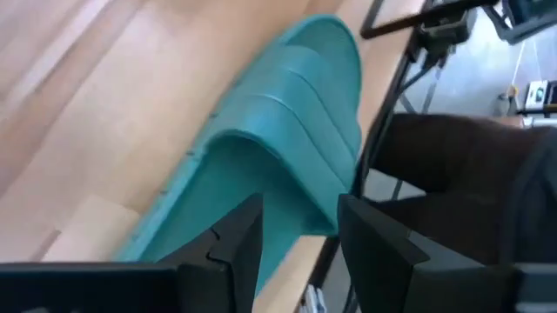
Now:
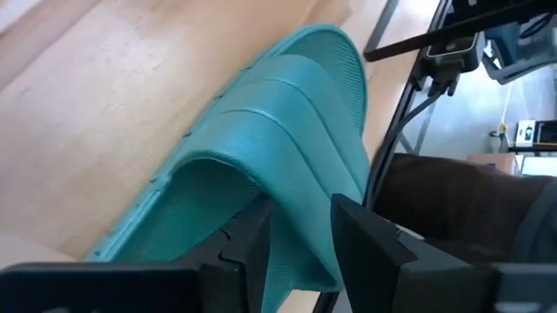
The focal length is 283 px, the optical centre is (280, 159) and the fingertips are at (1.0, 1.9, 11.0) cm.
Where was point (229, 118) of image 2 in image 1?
[247, 102]
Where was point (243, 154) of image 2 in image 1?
[261, 131]
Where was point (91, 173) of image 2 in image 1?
[144, 148]
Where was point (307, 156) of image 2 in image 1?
[309, 133]
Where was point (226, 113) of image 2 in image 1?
[245, 98]
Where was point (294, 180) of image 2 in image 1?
[300, 152]
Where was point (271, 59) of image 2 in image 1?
[278, 48]
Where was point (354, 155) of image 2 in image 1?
[350, 130]
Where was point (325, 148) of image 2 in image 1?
[323, 125]
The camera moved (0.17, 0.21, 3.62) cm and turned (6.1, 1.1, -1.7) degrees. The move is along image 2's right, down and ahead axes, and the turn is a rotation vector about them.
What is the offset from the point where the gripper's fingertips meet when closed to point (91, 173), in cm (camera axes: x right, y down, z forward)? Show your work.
Same point in image 1: (144, 148)
Lens distortion: small
With the camera's turn undone = (144, 148) rotated by (-6.1, -1.1, 1.7) degrees = (137, 174)
Parallax in x = 137 - 91 = 46 px
Pixels from centre = 137 - 280 = -143 px
Depth = (focal length * move right - pixels from centre * move ahead) / parallax = (283 * 0.17 - (-143) * 3.62) / 46 = (48.11 - (-517.66)) / 46 = 565.77 / 46 = 12.3 cm
Right of the camera = (x - centre x) * depth / focal length = (91 - 280) * 12.3 / 283 = -8.2 cm
Down from the camera = (y - centre y) * depth / focal length = (173 - 159) * 12.3 / 283 = 0.6 cm
From the fingertips = (right, down, depth) - fingertips = (-8.2, 0.6, 12.3) - (1.0, 1.9, 11.0) = (-9.2, -1.3, 1.3) cm
If I closed now, would that point be between the fingertips? no
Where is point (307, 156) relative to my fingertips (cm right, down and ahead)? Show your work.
Same point in image 1: (309, 133)
Lens distortion: small
With the camera's turn undone = (309, 133) rotated by (-6.1, -1.1, 1.7) degrees = (304, 164)
Parallax in y = 164 - 156 = 8 px, too small to triangulate
Depth: about 11.4 cm
Right of the camera = (x - centre x) * depth / focal length = (307 - 280) * 11.4 / 283 = 1.1 cm
Down from the camera = (y - centre y) * depth / focal length = (156 - 159) * 11.4 / 283 = -0.1 cm
From the fingertips = (right, down, depth) - fingertips = (1.1, -0.1, 11.4) - (1.0, 1.9, 11.0) = (0.1, -2.0, 0.4) cm
If I closed now, would that point be between the fingertips? maybe
